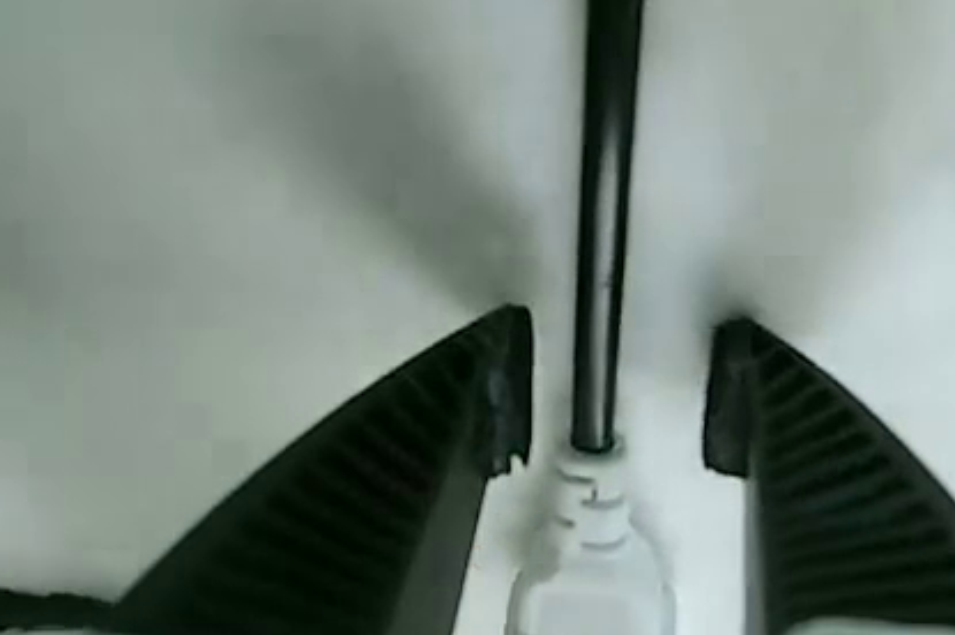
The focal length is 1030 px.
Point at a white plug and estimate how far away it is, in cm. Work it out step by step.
Position in the image: (592, 603)
Opposite edges: (527, 563), (664, 578)
Apparent size = √((664 − 527)² + (578 − 563)²) = 138 px
Actual size ≈ 1.8 cm
Distance from the camera = focal length × actual size / apparent size = 1030 × 1.8 / 138 = 13.4 cm
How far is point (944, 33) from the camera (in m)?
0.092
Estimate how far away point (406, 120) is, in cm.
10.4
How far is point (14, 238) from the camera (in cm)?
12.0
